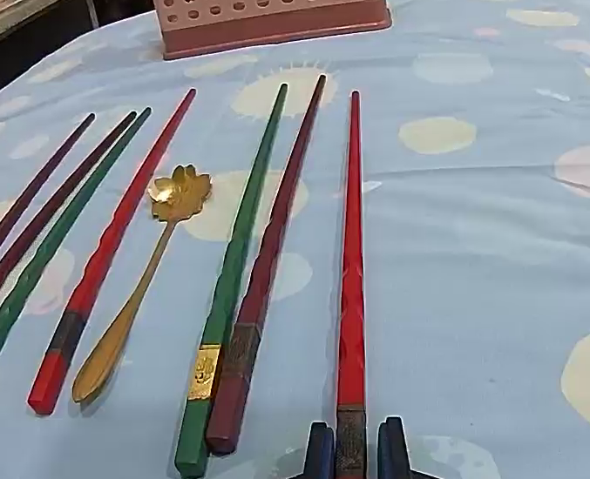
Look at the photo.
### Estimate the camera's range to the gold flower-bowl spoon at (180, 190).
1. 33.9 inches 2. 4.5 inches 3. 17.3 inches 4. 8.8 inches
4

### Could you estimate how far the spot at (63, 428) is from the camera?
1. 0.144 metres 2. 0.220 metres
1

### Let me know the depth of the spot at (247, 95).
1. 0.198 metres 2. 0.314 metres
2

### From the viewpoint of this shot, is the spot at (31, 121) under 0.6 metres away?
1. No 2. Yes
2

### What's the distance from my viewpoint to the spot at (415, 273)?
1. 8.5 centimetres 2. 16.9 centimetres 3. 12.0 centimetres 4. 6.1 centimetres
2

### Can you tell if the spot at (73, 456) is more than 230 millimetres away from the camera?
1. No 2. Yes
1

